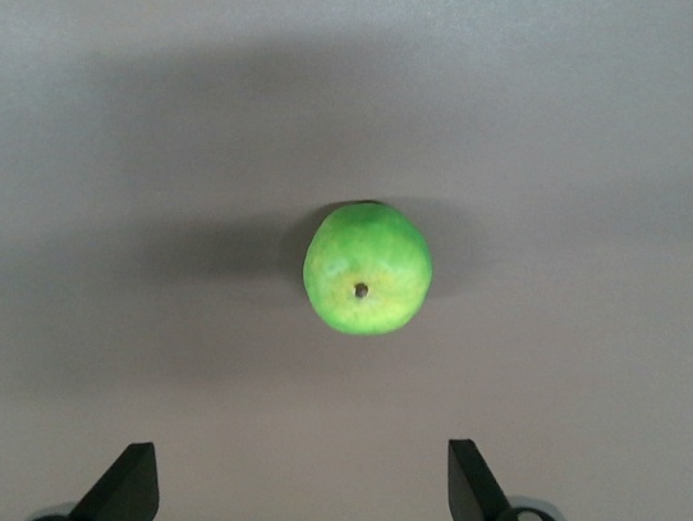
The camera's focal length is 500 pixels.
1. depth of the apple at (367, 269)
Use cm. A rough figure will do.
The depth is 28 cm.
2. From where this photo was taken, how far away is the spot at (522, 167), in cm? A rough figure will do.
I'd estimate 32 cm.
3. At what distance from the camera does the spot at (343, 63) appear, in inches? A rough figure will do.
12 in from the camera.
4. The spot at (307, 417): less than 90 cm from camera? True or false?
true
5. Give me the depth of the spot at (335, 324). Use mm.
Depth: 299 mm.
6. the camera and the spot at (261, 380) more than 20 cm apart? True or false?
true
